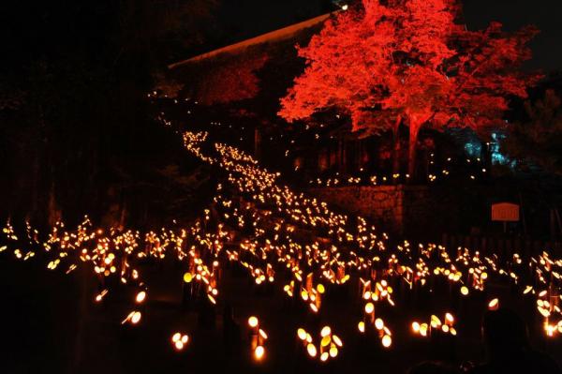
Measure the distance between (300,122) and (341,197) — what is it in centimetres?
514

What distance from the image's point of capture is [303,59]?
68.2ft

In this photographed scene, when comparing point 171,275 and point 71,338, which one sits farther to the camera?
point 171,275

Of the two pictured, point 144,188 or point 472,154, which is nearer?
point 144,188

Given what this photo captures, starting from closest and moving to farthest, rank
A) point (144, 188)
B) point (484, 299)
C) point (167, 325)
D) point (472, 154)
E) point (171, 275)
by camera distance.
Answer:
point (167, 325) < point (484, 299) < point (171, 275) < point (144, 188) < point (472, 154)

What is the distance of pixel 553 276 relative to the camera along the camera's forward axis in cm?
691

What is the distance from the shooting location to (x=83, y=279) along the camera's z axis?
23.8ft

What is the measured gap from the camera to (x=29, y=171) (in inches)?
472

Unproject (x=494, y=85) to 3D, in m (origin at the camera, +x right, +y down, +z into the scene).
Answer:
(5.77, -2.74, 12.21)

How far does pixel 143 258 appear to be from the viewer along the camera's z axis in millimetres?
8633

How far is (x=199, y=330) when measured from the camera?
16.0 feet

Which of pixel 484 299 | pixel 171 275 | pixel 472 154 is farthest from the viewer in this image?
pixel 472 154

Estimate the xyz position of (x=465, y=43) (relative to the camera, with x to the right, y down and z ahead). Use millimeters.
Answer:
(5275, -4107, 12922)

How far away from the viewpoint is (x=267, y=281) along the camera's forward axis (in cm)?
664

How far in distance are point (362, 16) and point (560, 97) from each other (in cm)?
877

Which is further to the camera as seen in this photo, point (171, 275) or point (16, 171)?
point (16, 171)

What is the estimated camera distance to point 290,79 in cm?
2052

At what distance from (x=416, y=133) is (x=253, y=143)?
346 inches

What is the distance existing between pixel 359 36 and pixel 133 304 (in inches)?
387

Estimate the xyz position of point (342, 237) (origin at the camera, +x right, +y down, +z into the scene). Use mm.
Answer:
(1531, 1262, 11250)

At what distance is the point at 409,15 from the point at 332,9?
39.4 ft

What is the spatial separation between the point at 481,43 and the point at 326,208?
21.0 ft

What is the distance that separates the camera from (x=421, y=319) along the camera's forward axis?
18.8 feet
